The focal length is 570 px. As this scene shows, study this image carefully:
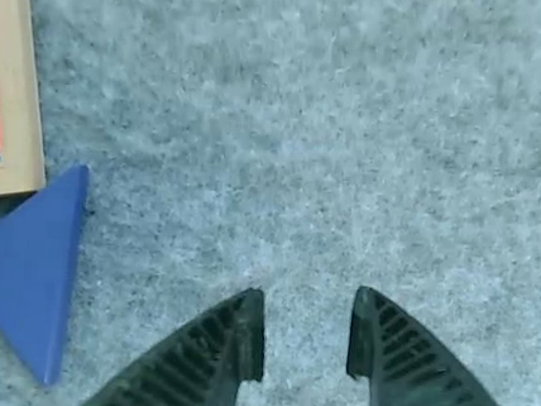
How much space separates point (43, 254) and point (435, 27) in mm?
138

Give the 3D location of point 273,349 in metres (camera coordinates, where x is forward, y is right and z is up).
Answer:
(0.175, 0.001, -0.045)

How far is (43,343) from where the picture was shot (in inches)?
6.58

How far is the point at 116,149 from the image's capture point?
0.586 feet

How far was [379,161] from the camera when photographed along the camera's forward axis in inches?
7.00

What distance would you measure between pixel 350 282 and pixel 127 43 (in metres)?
0.102

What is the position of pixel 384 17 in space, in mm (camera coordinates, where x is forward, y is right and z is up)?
(180, 36, 59)

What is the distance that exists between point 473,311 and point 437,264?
1.8 centimetres

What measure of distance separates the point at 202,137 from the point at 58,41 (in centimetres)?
5.4

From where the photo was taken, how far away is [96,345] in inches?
6.91

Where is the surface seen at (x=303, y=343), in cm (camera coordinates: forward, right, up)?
(17.5, 1.0, -4.3)

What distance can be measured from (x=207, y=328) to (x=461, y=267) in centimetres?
9.4

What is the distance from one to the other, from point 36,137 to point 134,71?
3.5cm

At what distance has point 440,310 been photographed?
0.176 m

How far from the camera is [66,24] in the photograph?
0.594 ft

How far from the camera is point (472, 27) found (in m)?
0.179

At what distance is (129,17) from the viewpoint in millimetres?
181

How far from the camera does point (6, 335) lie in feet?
0.548
